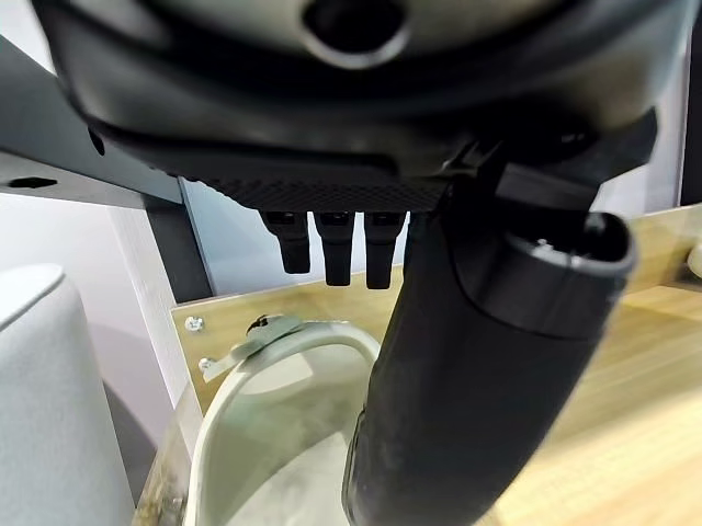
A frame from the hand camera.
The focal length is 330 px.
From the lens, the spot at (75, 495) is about 33.0 cm away.
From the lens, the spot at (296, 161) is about 6.1 cm away.
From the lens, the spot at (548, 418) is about 6.9 cm away.
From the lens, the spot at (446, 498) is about 9.0 cm away.
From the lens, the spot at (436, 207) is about 6.7 cm away.
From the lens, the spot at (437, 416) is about 7.5 cm away.
